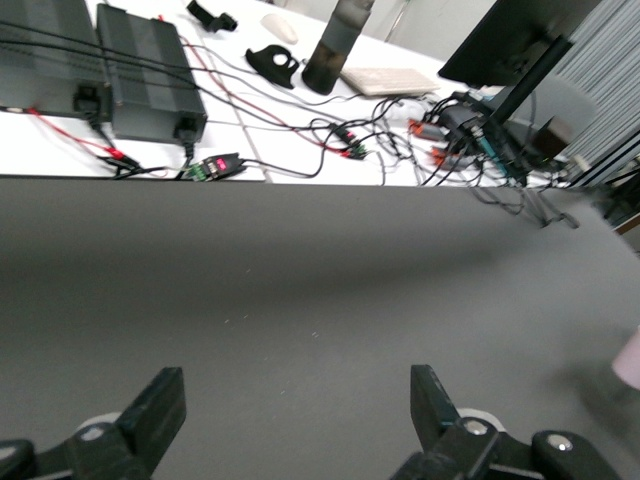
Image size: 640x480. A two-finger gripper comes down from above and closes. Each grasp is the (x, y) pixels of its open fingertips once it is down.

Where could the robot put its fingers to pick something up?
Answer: [[130, 151], [134, 188]]

